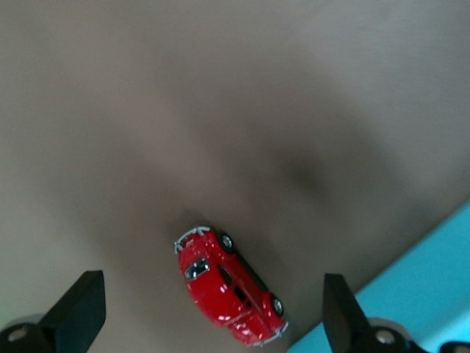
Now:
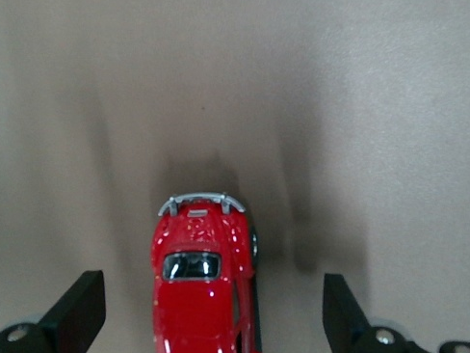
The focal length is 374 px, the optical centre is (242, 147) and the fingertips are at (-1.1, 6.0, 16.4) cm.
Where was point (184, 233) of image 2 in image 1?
[186, 256]
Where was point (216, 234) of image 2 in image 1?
[201, 248]
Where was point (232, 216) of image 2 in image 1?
[205, 235]
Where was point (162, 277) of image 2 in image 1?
[189, 278]
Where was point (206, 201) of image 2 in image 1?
[191, 234]
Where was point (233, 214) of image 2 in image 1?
[205, 234]
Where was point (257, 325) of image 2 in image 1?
[253, 273]
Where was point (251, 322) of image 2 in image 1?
[244, 276]
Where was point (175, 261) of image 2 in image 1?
[192, 270]
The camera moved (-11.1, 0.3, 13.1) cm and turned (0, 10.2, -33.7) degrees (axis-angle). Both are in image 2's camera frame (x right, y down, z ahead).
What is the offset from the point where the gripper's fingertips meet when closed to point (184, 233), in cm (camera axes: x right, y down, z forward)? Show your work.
In image 1: (186, 256)
Lens distortion: small
Without the rotation = (186, 256) rotated by (0, -10.2, 33.7) degrees = (64, 190)
Disparity in x = 64 - 184 = -120 px
Pixels from centre = 64 - 242 = -178 px
Depth = (focal length * move right - pixels from centre * move ahead) / disparity = (374 * (-11.1) - (-178) * 13.1) / (-120) = (-4151.4 - (-2331.8)) / (-120) = -1819.6 / (-120) = 15.2 cm
Right of the camera = (x - centre x) * depth / focal length = (184 - 242) * 15.2 / 374 = -2.4 cm
Down from the camera = (y - centre y) * depth / focal length = (233 - 147) * 15.2 / 374 = 3.5 cm
From the fingertips = (right, down, depth) - fingertips = (-2.4, 3.5, 15.2) - (-1.1, 6.0, 16.4) = (-1.3, -2.5, -1.2) cm
Would the fingertips close on that exact spot? no
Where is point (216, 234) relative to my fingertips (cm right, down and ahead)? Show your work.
In image 1: (201, 248)
Lens distortion: small
Without the rotation = (201, 248) rotated by (0, -10.2, 33.7) degrees = (83, 192)
Disparity in x = 83 - 216 = -133 px
Pixels from centre = 83 - 242 = -159 px
Depth = (focal length * move right - pixels from centre * move ahead) / disparity = (374 * (-11.1) - (-159) * 13.1) / (-133) = (-4151.4 - (-2082.9)) / (-133) = -2068.5 / (-133) = 15.6 cm
Right of the camera = (x - centre x) * depth / focal length = (216 - 242) * 15.6 / 374 = -1.1 cm
Down from the camera = (y - centre y) * depth / focal length = (234 - 147) * 15.6 / 374 = 3.6 cm
From the fingertips = (right, down, depth) - fingertips = (-1.1, 3.6, 15.6) - (-1.1, 6.0, 16.4) = (0.0, -2.4, -0.8) cm
Would the fingertips close on that exact spot? no
